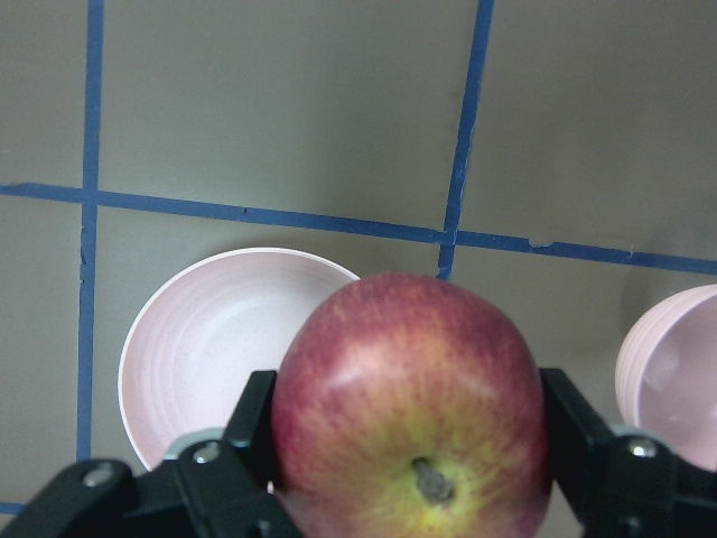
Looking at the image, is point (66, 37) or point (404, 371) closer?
point (404, 371)

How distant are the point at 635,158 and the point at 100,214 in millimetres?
356

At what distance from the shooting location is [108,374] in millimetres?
367

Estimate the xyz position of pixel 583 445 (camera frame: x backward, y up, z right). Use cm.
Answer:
(-11.7, -4.0, 4.8)

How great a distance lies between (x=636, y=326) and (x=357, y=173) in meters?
0.200

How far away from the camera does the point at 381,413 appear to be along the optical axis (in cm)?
11.5

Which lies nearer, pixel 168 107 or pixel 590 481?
pixel 590 481

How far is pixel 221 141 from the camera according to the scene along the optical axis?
0.339m

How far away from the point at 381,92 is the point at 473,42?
0.066 meters

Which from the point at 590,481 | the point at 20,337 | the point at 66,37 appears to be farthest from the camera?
the point at 20,337

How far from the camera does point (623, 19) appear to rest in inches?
13.01

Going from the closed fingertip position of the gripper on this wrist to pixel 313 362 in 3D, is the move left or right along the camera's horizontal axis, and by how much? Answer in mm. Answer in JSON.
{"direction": "left", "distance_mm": 25}

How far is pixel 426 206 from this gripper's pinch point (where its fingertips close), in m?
0.208

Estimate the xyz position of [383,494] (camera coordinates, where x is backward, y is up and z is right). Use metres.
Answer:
(-0.118, -0.051, 0.004)

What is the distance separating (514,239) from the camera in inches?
13.97

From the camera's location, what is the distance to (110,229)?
34.8cm

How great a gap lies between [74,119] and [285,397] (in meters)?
0.295

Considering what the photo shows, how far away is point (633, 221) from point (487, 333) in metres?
0.276

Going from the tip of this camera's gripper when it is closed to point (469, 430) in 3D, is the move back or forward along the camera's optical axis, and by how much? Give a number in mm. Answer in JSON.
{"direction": "back", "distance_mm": 42}

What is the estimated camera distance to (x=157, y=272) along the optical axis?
354 mm

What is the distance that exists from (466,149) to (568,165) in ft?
0.226

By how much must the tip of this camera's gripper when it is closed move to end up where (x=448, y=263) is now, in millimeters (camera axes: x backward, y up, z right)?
(-198, 41, 44)

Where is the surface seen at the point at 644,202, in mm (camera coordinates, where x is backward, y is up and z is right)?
(-352, 44, 187)

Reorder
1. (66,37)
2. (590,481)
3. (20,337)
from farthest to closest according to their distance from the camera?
(20,337)
(66,37)
(590,481)

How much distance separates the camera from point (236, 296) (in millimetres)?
349

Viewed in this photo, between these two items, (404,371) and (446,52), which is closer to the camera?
(404,371)

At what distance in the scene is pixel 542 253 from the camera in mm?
357
